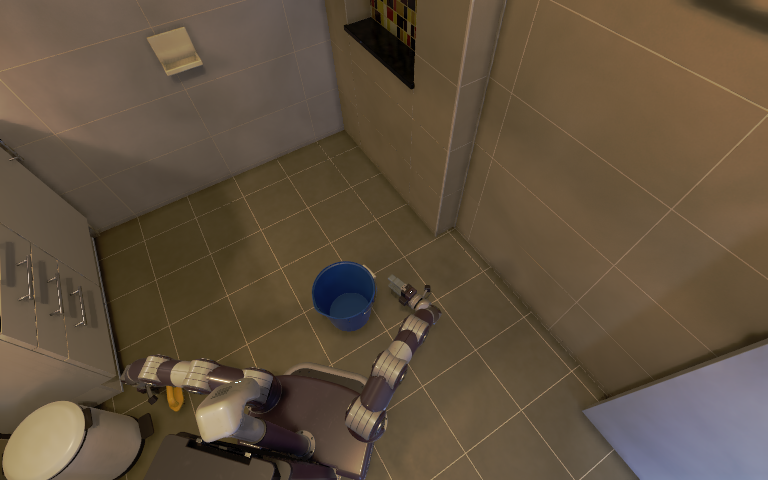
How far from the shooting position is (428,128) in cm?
155.6

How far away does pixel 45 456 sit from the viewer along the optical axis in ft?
3.793

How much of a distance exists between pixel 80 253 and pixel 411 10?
1895mm

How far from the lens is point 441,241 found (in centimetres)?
201.1

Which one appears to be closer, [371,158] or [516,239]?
[516,239]

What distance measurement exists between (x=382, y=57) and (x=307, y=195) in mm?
949

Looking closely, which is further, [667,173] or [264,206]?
[264,206]

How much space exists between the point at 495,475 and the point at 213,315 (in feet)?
4.783

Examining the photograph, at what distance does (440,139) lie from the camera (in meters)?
1.513

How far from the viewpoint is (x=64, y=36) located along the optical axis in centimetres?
143.6

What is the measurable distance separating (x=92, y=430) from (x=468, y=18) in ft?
6.032

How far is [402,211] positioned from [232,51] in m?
1.209

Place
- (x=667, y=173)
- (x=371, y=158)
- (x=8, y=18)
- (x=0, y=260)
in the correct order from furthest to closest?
1. (x=371, y=158)
2. (x=8, y=18)
3. (x=0, y=260)
4. (x=667, y=173)

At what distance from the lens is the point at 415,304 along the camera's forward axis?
4.859 ft

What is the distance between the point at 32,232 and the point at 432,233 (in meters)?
1.799

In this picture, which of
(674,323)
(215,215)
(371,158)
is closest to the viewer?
(674,323)

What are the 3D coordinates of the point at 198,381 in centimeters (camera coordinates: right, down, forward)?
(-55.9, 42.7, 108.7)

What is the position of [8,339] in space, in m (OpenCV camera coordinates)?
(-1.148, 0.304, 1.102)

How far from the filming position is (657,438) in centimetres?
118.1

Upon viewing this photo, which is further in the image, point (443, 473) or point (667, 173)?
point (443, 473)

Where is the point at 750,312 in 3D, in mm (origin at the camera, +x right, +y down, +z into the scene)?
(905, 179, 890)

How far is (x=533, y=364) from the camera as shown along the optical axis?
5.353ft

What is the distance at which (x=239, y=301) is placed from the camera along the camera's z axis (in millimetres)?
1850
